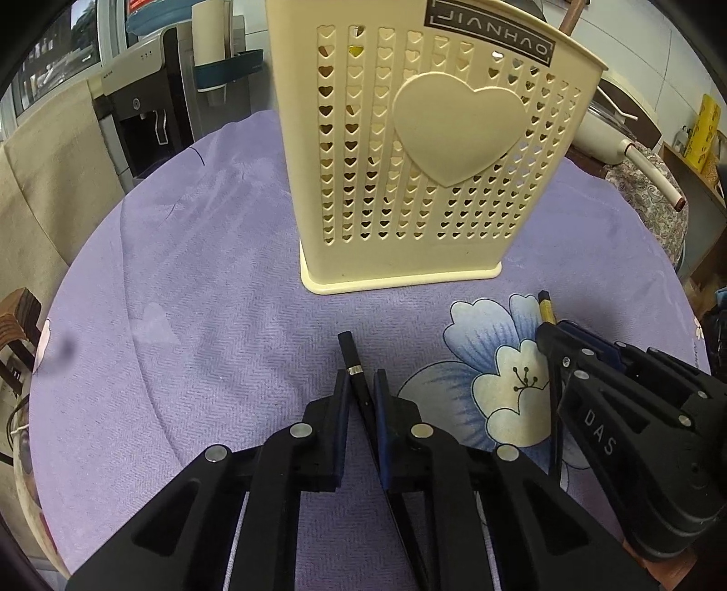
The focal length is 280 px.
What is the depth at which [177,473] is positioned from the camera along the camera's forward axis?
0.094m

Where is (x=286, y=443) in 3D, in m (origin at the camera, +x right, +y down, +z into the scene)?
(-0.022, 0.039, 0.071)

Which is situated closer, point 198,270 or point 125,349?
point 125,349

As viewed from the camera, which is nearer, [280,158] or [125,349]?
[125,349]

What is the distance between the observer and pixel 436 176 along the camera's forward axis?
0.338 feet

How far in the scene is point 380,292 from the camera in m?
0.160

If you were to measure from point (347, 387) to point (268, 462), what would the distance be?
5.1 cm

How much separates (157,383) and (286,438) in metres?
0.101

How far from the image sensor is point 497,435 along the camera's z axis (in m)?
0.115

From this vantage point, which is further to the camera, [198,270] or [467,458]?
[198,270]

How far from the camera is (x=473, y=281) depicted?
0.553 feet

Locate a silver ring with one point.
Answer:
(355,370)

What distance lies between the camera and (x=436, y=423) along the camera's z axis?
0.119 m

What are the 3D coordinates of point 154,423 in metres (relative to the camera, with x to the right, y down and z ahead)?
(-0.109, 0.061, 0.106)

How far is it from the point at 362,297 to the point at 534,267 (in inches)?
5.21

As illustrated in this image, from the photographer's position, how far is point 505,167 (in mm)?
102

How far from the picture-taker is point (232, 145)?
0.858ft

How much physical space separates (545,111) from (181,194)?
0.285 meters
